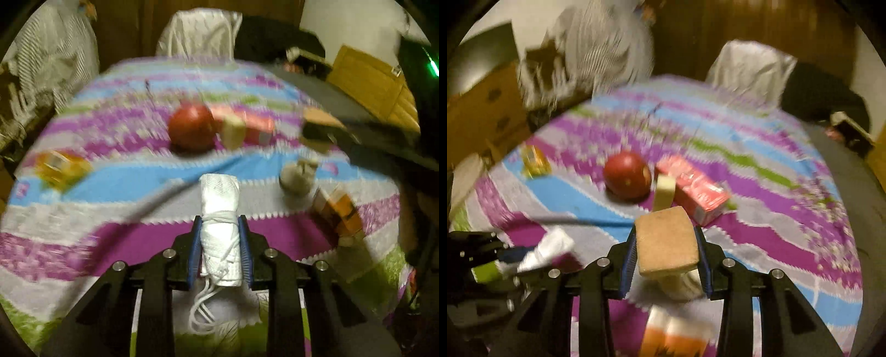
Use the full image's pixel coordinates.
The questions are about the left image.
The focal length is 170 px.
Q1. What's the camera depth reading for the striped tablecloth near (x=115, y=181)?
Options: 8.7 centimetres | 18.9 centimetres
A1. 18.9 centimetres

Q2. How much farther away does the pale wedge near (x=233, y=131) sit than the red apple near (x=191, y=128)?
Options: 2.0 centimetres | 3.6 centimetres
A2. 3.6 centimetres

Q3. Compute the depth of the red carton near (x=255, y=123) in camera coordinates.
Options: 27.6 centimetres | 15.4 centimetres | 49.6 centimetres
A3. 27.6 centimetres

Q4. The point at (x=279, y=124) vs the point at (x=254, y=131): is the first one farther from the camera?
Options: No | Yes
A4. Yes

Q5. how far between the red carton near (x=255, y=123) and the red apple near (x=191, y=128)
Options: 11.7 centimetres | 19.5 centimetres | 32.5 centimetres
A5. 11.7 centimetres

